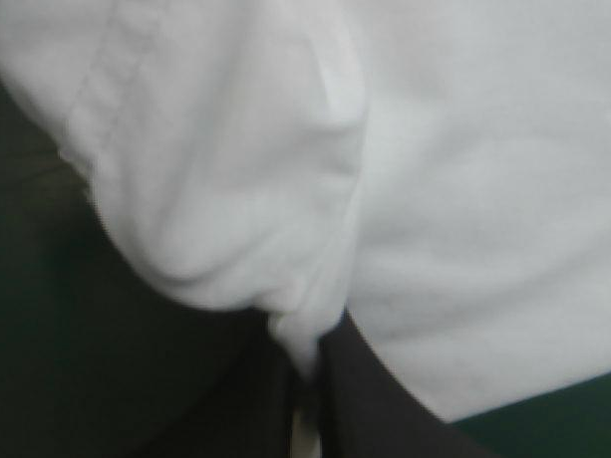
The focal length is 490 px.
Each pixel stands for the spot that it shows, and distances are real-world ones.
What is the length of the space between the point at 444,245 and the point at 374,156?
2.7 cm

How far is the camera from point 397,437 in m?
0.066

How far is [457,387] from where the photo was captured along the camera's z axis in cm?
12.4

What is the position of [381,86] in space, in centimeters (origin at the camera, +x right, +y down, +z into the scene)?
(1.5, -2.9, 9.8)

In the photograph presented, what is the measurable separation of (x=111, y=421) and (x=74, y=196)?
6.1cm

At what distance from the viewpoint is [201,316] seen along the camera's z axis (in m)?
0.119

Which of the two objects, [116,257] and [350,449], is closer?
[350,449]

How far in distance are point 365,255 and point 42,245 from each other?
2.79 inches

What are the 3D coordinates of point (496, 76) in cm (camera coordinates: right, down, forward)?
(3.9, -3.1, 10.0)

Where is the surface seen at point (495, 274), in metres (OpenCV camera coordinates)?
(0.044, 0.010, 0.115)

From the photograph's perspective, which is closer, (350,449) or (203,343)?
(350,449)

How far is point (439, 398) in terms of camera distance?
0.125 m

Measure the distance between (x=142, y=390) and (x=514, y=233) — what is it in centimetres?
9.8

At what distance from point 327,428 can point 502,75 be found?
77 millimetres

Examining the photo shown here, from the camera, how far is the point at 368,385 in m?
0.081

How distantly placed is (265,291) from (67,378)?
0.211 ft

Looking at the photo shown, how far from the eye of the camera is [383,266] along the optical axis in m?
0.110

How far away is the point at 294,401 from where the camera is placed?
10.3 cm

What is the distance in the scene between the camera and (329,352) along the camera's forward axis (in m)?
0.092

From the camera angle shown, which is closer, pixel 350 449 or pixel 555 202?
pixel 350 449

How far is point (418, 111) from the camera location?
0.099m
